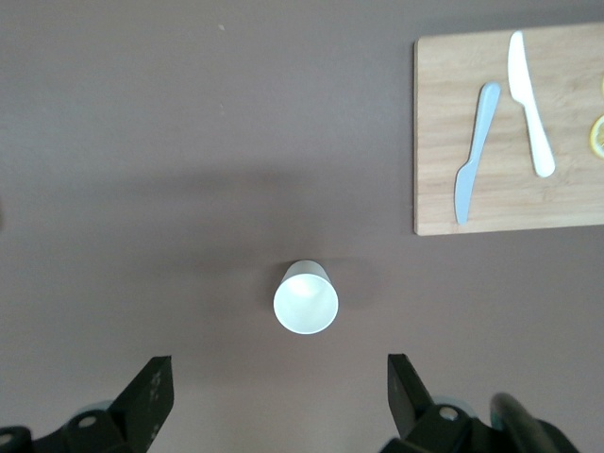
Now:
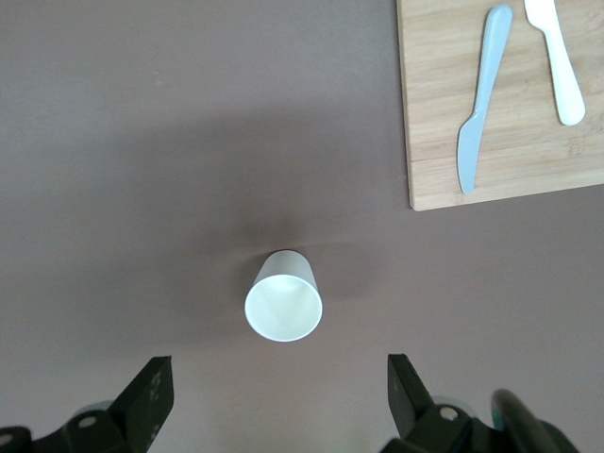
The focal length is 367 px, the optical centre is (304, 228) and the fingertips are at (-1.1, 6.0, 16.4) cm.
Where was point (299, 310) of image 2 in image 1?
[317, 309]
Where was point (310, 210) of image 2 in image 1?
[330, 228]
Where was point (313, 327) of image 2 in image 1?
[329, 323]
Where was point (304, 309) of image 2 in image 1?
[322, 306]
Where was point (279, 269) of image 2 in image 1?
[305, 270]
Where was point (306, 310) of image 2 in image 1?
[324, 308]
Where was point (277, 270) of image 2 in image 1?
[303, 270]
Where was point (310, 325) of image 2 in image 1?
[326, 321]
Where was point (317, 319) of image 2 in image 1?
[333, 316]
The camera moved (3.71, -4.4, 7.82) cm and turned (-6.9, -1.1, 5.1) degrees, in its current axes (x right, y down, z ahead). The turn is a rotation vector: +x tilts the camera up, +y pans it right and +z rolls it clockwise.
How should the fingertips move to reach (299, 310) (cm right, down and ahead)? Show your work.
Match in image 1: (317, 309)
Lens distortion: small
Corrected for the turn = (317, 309) rotated by (6.9, 1.1, -5.1) degrees = (329, 262)
Parallax in y = 262 − 310 = -48 px
Pixels from centre = 262 − 228 = 34 px
Depth = (focal length × move down − pixels from centre × move ahead) ÷ parallax = (367 × (-4.4) − 34 × 7.82) ÷ (-48) = (-1614.8 − 265.88) ÷ (-48) = -1880.68 ÷ (-48) = 39.2 cm
Right of the camera = (x − centre x) × depth ÷ focal length = (299 − 304) × 39.2 ÷ 367 = -0.5 cm
Down from the camera = (y − centre y) × depth ÷ focal length = (310 − 228) × 39.2 ÷ 367 = 8.8 cm
From the fingertips = (right, down, depth) − fingertips = (-0.5, 8.8, 39.2) − (-1.1, 6.0, 16.4) = (0.6, 2.8, 22.8) cm
If I closed now, would that point be between the fingertips? no
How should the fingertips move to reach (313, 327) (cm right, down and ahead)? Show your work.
Match in image 1: (329, 323)
Lens distortion: small
Corrected for the turn = (329, 323) rotated by (6.9, 1.1, -5.1) degrees = (342, 274)
Parallax in y = 274 − 327 = -53 px
Pixels from centre = 274 − 228 = 46 px
Depth = (focal length × move down − pixels from centre × move ahead) ÷ parallax = (367 × (-4.4) − 46 × 7.82) ÷ (-53) = (-1614.8 − 359.72) ÷ (-53) = -1974.52 ÷ (-53) = 37.3 cm
Right of the camera = (x − centre x) × depth ÷ focal length = (313 − 304) × 37.3 ÷ 367 = 0.9 cm
Down from the camera = (y − centre y) × depth ÷ focal length = (327 − 228) × 37.3 ÷ 367 = 10.1 cm
From the fingertips = (right, down, depth) − fingertips = (0.9, 10.1, 37.3) − (-1.1, 6.0, 16.4) = (2.0, 4.1, 20.9) cm
If I closed now, would that point be between the fingertips? no
